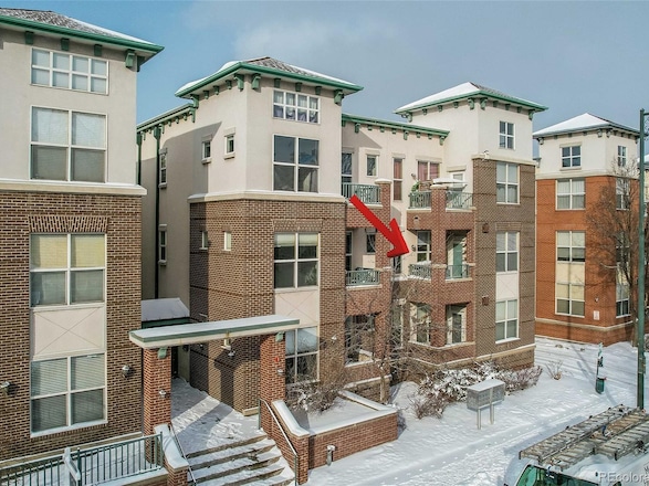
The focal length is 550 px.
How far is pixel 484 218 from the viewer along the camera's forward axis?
2362 centimetres

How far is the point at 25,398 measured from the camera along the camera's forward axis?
511 inches

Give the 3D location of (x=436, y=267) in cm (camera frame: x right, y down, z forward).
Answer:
(449, 100, 2210)

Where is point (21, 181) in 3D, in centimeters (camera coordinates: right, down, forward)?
(-723, -146, 1297)

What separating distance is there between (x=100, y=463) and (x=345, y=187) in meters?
12.3

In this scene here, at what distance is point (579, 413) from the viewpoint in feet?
64.4

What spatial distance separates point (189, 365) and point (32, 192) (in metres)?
9.18

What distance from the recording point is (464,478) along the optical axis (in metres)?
14.3

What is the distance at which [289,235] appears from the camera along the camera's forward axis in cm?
1823

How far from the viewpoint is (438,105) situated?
82.4 ft

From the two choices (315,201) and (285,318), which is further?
(315,201)

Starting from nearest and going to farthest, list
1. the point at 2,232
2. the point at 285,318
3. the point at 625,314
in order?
the point at 2,232, the point at 285,318, the point at 625,314

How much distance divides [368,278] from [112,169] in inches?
401

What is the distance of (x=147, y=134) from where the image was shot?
82.6ft

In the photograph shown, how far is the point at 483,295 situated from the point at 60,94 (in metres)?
17.8

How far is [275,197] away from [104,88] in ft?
19.7

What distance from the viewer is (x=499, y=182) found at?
24401 millimetres

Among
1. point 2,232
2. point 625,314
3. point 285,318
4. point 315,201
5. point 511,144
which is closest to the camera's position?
point 2,232

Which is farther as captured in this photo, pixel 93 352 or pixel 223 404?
pixel 223 404

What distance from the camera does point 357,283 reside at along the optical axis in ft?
66.9

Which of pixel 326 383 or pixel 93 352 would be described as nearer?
pixel 93 352

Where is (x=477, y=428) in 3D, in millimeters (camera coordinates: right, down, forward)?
(4964, 6027, 17921)

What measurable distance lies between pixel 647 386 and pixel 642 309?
7.31m
